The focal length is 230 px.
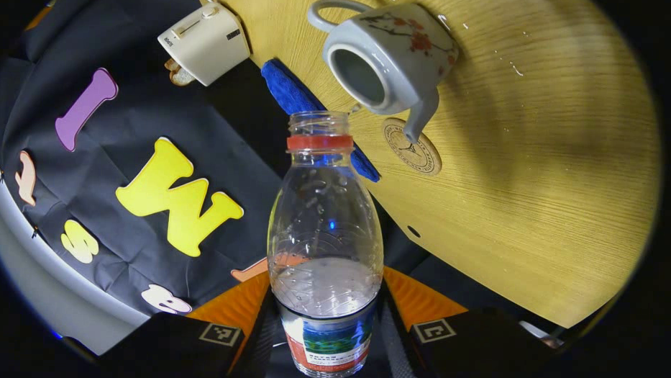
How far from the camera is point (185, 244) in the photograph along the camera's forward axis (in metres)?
0.587

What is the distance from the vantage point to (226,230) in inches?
23.97

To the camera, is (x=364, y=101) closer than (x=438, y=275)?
Yes

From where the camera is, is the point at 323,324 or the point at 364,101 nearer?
the point at 323,324

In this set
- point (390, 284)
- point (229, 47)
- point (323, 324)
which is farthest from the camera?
point (229, 47)

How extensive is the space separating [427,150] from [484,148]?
108mm

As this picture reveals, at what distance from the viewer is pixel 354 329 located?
0.314 ft

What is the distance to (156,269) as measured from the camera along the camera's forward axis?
58.9 centimetres

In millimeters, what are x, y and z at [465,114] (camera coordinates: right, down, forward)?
(134, -83, 194)

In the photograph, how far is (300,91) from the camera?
0.449m

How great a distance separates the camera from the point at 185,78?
42.4 cm

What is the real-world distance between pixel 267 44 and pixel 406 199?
53.6 cm

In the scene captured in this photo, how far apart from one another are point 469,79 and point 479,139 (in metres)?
0.080

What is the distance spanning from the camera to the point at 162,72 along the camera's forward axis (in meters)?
0.393

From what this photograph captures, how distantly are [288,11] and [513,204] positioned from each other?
0.442 metres

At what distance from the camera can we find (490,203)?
27.1cm

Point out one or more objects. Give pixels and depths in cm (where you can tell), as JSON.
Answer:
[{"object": "round coaster", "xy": [413, 148], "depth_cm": 34.1}, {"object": "table", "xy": [554, 184]}, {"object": "clear water bottle", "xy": [325, 213]}, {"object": "lidless grey teapot", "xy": [392, 58], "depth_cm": 10.9}]

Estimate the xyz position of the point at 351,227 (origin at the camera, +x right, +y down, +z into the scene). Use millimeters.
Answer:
(7, 18, 92)
